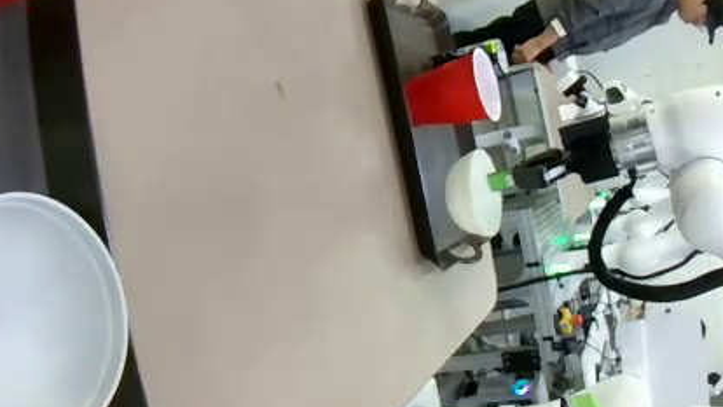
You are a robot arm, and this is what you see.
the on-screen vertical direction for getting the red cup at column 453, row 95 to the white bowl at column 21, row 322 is down
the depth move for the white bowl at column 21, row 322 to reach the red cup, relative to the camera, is farther
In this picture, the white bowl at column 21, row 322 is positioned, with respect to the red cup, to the left.
